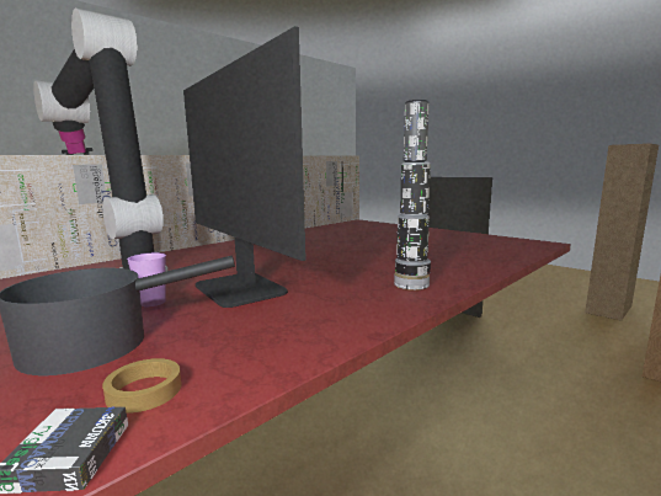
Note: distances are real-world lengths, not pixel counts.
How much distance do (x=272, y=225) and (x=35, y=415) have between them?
46.2 cm

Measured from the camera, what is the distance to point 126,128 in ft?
3.131

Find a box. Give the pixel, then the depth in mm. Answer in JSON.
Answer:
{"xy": [62, 451], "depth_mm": 381}

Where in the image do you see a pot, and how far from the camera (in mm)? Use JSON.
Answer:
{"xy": [85, 320], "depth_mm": 576}

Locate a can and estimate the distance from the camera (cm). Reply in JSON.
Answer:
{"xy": [412, 268], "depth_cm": 92.2}

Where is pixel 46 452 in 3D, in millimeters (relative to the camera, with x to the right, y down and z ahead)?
(-284, 204, 380)

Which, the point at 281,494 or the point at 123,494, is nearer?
the point at 123,494

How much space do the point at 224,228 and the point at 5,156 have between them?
67.2cm

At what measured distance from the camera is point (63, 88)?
3.376 feet

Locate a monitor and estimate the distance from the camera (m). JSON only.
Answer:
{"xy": [250, 163], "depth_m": 0.808}

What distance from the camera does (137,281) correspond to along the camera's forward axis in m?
0.659

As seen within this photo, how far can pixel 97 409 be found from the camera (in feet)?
1.470

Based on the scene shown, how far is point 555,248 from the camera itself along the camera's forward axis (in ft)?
4.527

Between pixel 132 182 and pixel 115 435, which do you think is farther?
pixel 132 182

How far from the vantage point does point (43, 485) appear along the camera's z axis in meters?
0.363

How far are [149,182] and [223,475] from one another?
1110 mm

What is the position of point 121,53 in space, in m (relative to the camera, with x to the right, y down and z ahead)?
(-0.511, -0.475, 0.946)

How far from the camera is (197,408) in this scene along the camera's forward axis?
19.39 inches

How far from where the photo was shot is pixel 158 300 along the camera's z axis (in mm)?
862

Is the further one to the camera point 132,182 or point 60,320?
point 132,182

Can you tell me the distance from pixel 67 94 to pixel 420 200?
3.208 feet
